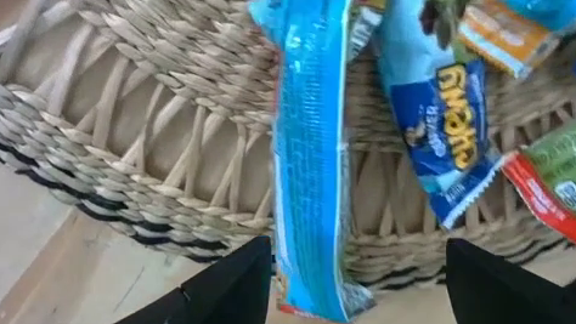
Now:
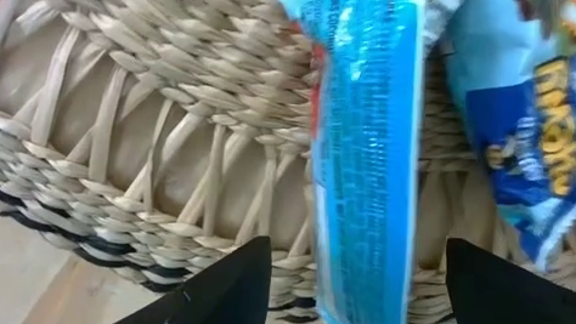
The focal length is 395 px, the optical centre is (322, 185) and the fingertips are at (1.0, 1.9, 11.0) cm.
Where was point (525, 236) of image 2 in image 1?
[437, 200]
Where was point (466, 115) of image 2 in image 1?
[391, 105]
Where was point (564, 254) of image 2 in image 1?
[480, 224]
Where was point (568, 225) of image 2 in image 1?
[475, 196]
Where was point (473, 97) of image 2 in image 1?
[395, 91]
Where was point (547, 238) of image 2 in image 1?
[457, 205]
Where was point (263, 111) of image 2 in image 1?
[236, 96]
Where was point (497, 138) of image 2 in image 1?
[412, 122]
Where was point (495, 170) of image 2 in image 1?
[412, 147]
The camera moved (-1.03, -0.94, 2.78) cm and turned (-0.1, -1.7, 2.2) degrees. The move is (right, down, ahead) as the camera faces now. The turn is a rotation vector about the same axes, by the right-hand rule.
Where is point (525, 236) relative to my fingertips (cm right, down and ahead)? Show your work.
In image 1: (437, 200)
Lens distortion: small
With the camera's turn undone = (437, 200) rotated by (0.1, 1.7, -2.2) degrees = (450, 195)
Disparity in x = 450 - 525 = -75 px
Pixels from centre = 450 - 322 = 128 px
Depth = (focal length * move right - pixels from centre * move ahead) / disparity = (395 * (-1.03) - 128 * 2.78) / (-75) = (-406.85 - 355.84) / (-75) = -762.69 / (-75) = 10.2 cm
Right of the camera = (x - centre x) * depth / focal length = (525 - 322) * 10.2 / 395 = 5.2 cm
Down from the camera = (y - centre y) * depth / focal length = (236 - 185) * 10.2 / 395 = 1.3 cm
From the fingertips = (right, down, depth) - fingertips = (5.2, 1.3, 10.2) - (1.0, 1.9, 11.0) = (4.2, -0.6, -0.8) cm
Between the fingers? maybe
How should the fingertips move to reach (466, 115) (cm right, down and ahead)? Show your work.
In image 1: (391, 105)
Lens distortion: small
With the camera's turn undone = (391, 105) rotated by (0.1, 1.7, -2.2) degrees = (400, 101)
Disparity in x = 400 - 466 = -66 px
Pixels from centre = 400 - 322 = 78 px
Depth = (focal length * move right - pixels from centre * move ahead) / disparity = (395 * (-1.03) - 78 * 2.78) / (-66) = (-406.85 - 216.84) / (-66) = -623.69 / (-66) = 9.4 cm
Right of the camera = (x - centre x) * depth / focal length = (466 - 322) * 9.4 / 395 = 3.4 cm
Down from the camera = (y - centre y) * depth / focal length = (115 - 185) * 9.4 / 395 = -1.7 cm
From the fingertips = (right, down, depth) - fingertips = (3.4, -1.7, 9.4) - (1.0, 1.9, 11.0) = (2.4, -3.6, -1.6) cm
Between the fingers? no
